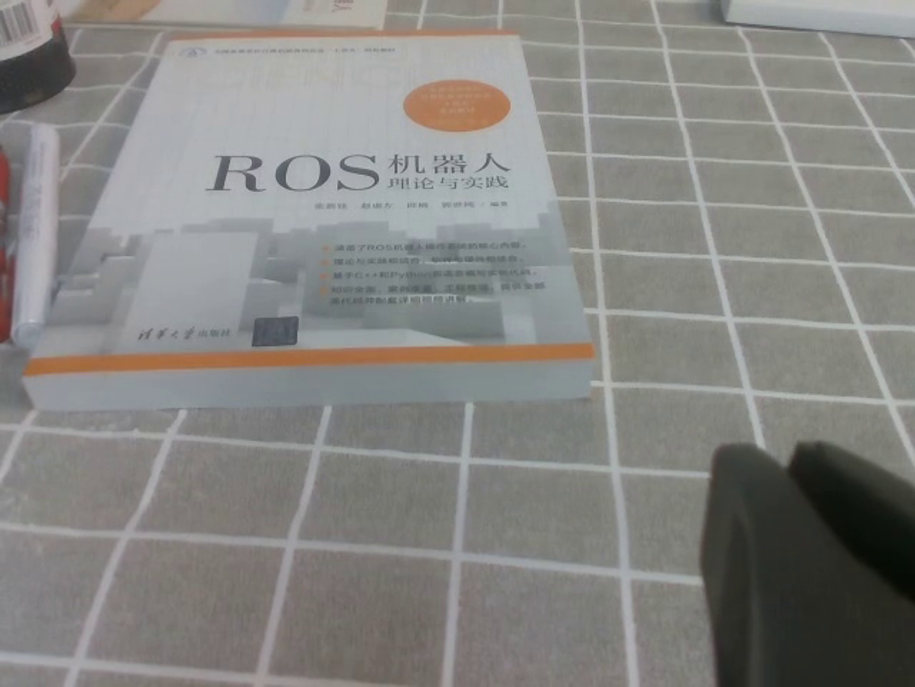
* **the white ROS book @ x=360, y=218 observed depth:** 345 mm
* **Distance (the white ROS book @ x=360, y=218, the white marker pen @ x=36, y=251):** 125 mm
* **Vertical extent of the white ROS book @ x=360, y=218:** 18 mm
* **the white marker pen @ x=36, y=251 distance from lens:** 335 mm
